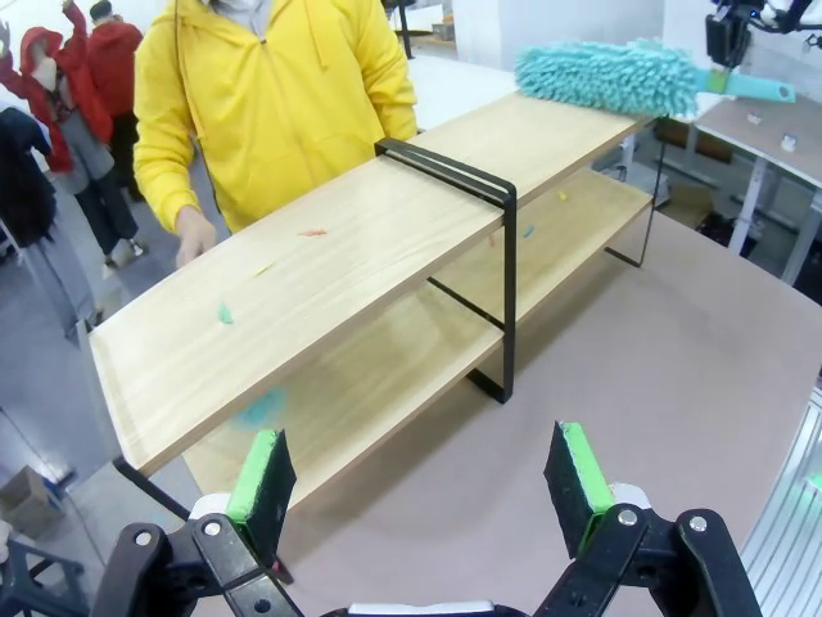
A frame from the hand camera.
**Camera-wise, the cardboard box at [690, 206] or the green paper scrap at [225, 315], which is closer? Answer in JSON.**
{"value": "green paper scrap"}

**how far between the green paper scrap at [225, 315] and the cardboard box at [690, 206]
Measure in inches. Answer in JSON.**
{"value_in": 84.9}

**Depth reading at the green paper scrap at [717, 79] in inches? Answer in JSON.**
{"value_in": 16.7}

